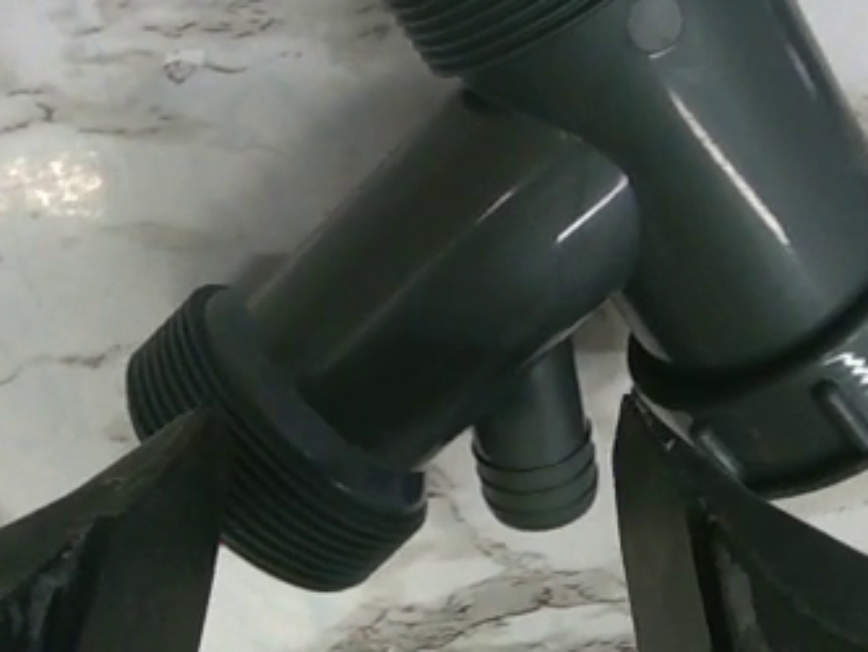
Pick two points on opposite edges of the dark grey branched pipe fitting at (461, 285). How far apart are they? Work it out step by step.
Physical size: about 10.0 cm
Edges: (233, 419), (827, 71)
Size in pixels = sqrt((827 - 233)^2 + (419 - 71)^2) = 688 px
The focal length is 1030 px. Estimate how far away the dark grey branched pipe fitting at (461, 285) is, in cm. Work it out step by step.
Depth = focal length * physical size / size in pixels = 1030 * 10.0 / 688 = 15.0 cm
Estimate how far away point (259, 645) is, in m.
0.241
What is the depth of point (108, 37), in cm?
17.7
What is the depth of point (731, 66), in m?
0.138
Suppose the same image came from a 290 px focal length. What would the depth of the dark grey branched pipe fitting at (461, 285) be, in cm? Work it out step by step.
Depth = focal length * physical size / size in pixels = 290 * 10.0 / 688 = 4.2 cm
